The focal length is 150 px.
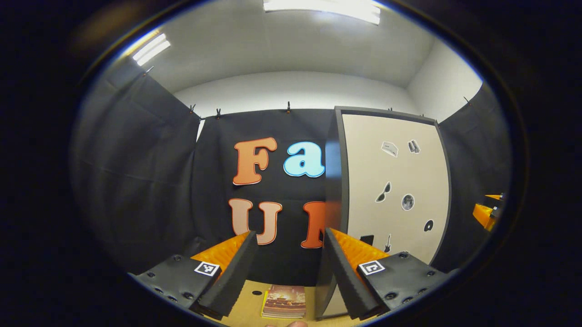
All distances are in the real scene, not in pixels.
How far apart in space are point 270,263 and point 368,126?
855 millimetres

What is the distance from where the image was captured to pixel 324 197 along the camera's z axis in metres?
0.700

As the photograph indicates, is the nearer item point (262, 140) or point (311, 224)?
point (311, 224)

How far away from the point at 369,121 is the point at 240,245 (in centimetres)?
41.3

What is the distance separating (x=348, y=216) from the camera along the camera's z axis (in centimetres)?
28.1

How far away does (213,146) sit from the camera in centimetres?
86.2

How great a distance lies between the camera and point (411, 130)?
30.8cm

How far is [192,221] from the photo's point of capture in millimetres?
673

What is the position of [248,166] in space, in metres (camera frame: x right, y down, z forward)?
(-0.248, 0.016, 0.809)

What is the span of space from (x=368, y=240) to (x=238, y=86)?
6.181ft

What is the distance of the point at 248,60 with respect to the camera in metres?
1.340

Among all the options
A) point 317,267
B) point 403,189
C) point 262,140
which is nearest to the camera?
point 403,189

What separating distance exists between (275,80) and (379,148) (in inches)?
62.08

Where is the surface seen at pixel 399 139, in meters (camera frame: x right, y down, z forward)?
(0.295, -0.075, 0.309)

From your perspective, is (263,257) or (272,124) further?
(272,124)

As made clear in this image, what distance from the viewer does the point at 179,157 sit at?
69.1cm

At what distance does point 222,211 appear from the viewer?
0.748 m
